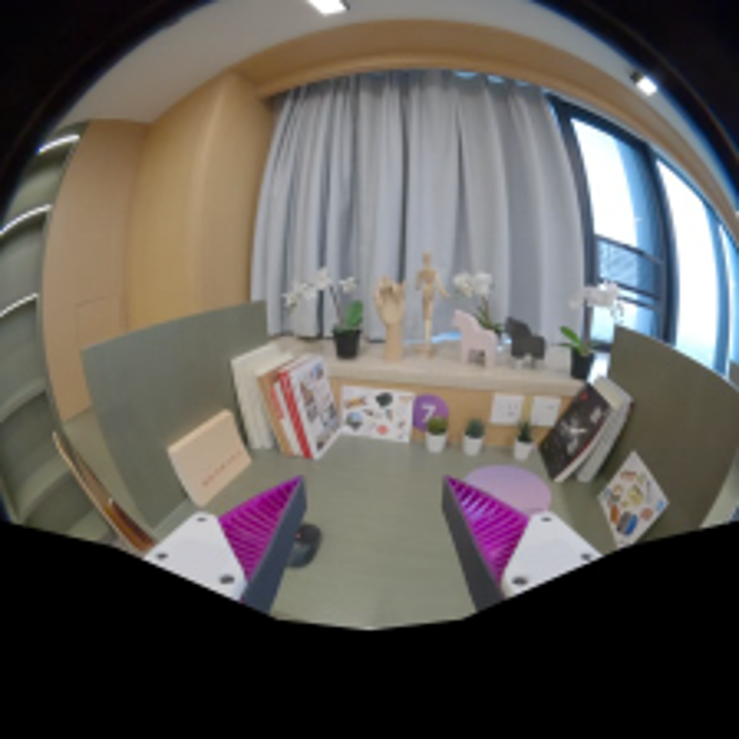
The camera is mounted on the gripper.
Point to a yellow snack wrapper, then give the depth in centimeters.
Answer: No yellow snack wrapper in view, so I can't say.
Which has the lower depth value, the spot at <282, 489> or the spot at <245, 173>? Reply in plain English.
Answer: Out of the spot at <282, 489> and the spot at <245, 173>, closest to the camera is the spot at <282, 489>.
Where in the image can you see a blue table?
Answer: I don't see a blue table.
Where in the image do you see a booklet, and how far from the camera (in centimeters)?
Answer: <206, 456>, 57.0 cm
Which one is farther, camera-wise: the grey-green table at <381, 529> or the spot at <608, 334>? Reply in plain English.
Answer: In terms of distance to the camera, between the grey-green table at <381, 529> and the spot at <608, 334> the larger belongs to the spot at <608, 334>.
When you look at this photo, can you tell me which of the two, the small dark mouse at <308, 542> or the spot at <258, 463>, is positioned farther away from the camera that took it? Reply in plain English.
Answer: Seen from the camera, of the small dark mouse at <308, 542> and the spot at <258, 463> the further one is the spot at <258, 463>.
